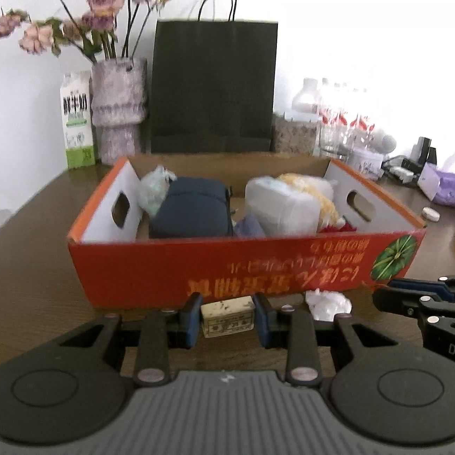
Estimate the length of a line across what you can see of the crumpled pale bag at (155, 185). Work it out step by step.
Real size ≈ 5.8 cm
Opposite edges: (142, 209), (165, 168)
Size in pixels = √((165 − 142)² + (209 − 168)²) = 47 px
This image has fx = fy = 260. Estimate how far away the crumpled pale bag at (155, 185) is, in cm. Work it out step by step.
Distance = focal length × real size / size in pixels = 260 × 5.8 / 47 = 32.1 cm
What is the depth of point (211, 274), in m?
0.19
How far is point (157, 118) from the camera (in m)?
0.49
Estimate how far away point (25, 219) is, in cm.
32.6
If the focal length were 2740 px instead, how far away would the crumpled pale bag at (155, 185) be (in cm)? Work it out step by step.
Distance = focal length × real size / size in pixels = 2740 × 5.8 / 47 = 338.1 cm
